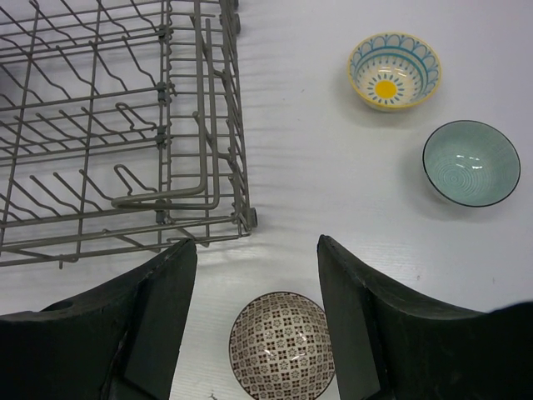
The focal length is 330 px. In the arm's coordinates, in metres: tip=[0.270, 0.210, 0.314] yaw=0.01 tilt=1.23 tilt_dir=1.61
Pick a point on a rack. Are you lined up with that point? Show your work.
Rack: pixel (122, 153)
Going straight down, the gripper lands at: (284, 291)
Error right in the picture ≈ -0.225 m
Error up in the picture ≈ 0.196 m
Picture right, in the arm's axes = (cos(yaw), sin(yaw)) = (cos(0.01), sin(0.01)) = (1.000, 0.010)
Picture up, in the arm's axes = (-sin(yaw), cos(yaw)) = (-0.010, 1.000)
Move = error right × picture right + error up × picture up = -0.225 × (1.000, 0.010) + 0.196 × (-0.010, 1.000) = (-0.227, 0.194) m
Target = tip + move = (0.270, 0.210) + (-0.227, 0.194) = (0.043, 0.404) m
Length of the move = √((-0.227)² + 0.194²) = 0.299 m
Lined up (within 0.02 m)? 0.299 ≥ 0.02, so no
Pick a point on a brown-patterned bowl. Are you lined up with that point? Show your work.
Brown-patterned bowl: pixel (280, 345)
Going straight down, the gripper lands at: (284, 291)
Error right in the picture ≈ -0.011 m
Error up in the picture ≈ -0.058 m
Picture right, in the arm's axes = (cos(yaw), sin(yaw)) = (cos(0.01), sin(0.01)) = (1.000, 0.010)
Picture up, in the arm's axes = (-sin(yaw), cos(yaw)) = (-0.010, 1.000)
Move = error right × picture right + error up × picture up = -0.011 × (1.000, 0.010) + (-0.058) × (-0.010, 1.000) = (-0.010, -0.058) m
Target = tip + move = (0.270, 0.210) + (-0.010, -0.058) = (0.260, 0.152) m
Length of the move = √((-0.010)² + (-0.058)²) = 0.059 m
Lined up (within 0.02 m)? 0.059 ≥ 0.02, so no
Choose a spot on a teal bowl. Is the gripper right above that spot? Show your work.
Teal bowl: pixel (470, 160)
Going straight down, the gripper lands at: (284, 291)
Error right in the picture ≈ 0.246 m
Error up in the picture ≈ 0.162 m
Picture right, in the arm's axes = (cos(yaw), sin(yaw)) = (cos(0.01), sin(0.01)) = (1.000, 0.010)
Picture up, in the arm's axes = (-sin(yaw), cos(yaw)) = (-0.010, 1.000)
Move = error right × picture right + error up × picture up = 0.246 × (1.000, 0.010) + 0.162 × (-0.010, 1.000) = (0.244, 0.164) m
Target = tip + move = (0.270, 0.210) + (0.244, 0.164) = (0.514, 0.374) m
Length of the move = √(0.244² + 0.164²) = 0.294 m
Lined up (within 0.02 m)? 0.294 ≥ 0.02, so no
